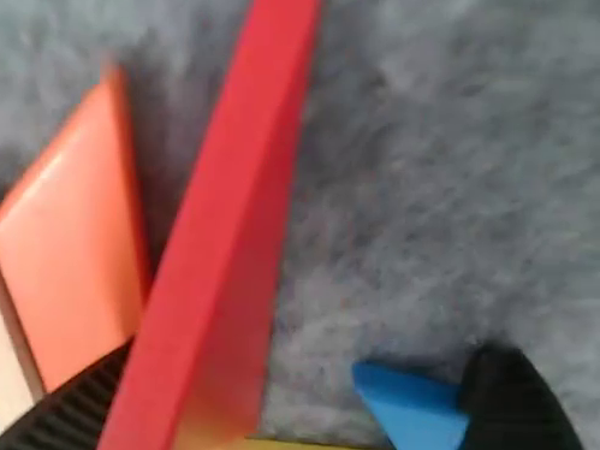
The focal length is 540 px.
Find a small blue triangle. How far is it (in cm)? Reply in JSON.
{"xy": [416, 413], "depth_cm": 11.0}
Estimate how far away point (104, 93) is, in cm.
7.8
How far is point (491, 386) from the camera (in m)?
0.10
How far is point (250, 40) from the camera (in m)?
0.07
